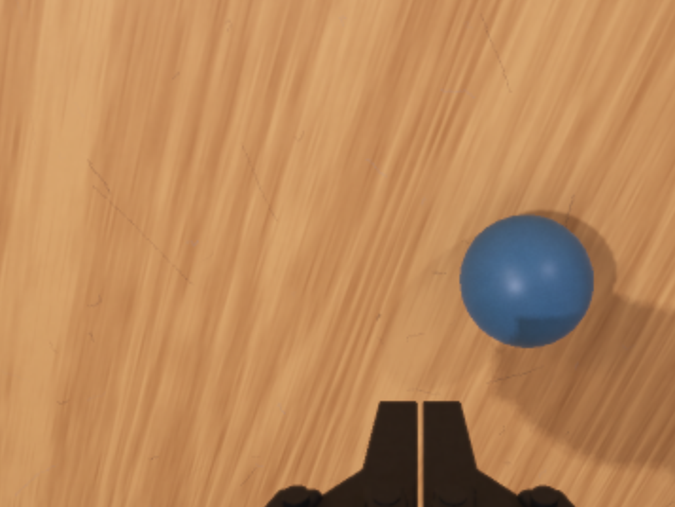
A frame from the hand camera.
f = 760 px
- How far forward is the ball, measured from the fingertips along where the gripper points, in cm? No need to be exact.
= 8
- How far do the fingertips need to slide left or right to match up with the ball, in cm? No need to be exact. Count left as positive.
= -3
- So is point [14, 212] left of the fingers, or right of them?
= left
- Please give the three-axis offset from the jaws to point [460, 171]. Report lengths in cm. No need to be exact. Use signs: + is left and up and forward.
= -1, +2, +12
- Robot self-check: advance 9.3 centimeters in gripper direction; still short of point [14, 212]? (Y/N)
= Y
